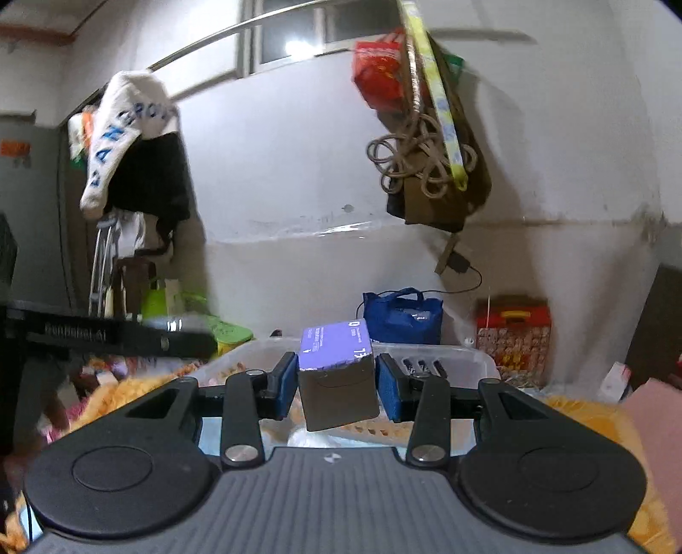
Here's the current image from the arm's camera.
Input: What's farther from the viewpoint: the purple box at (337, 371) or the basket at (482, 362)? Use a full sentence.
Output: Between the purple box at (337, 371) and the basket at (482, 362), the one lying at greater depth is the basket.
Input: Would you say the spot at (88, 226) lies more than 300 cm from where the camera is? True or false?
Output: false
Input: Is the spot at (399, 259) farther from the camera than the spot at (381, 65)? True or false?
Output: true
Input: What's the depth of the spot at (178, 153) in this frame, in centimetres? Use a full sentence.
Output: Looking through the camera, the spot at (178, 153) is about 114.2 cm away.
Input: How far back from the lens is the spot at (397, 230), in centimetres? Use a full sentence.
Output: The image puts the spot at (397, 230) at a depth of 101.3 cm.
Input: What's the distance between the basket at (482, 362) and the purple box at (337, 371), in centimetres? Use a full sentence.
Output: The real-world distance between the basket at (482, 362) and the purple box at (337, 371) is approximately 19.4 cm.
